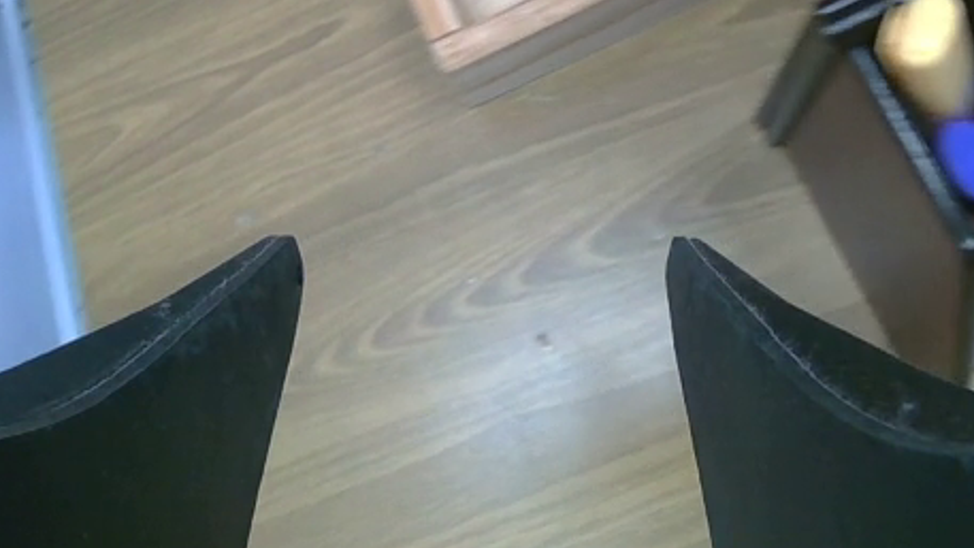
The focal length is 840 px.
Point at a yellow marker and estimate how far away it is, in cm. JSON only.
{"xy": [926, 50], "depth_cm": 22.7}
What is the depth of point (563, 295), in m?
0.386
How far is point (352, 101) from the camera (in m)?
0.431
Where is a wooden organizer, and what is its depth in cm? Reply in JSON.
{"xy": [968, 284], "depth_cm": 24.5}
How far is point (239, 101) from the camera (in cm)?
44.4
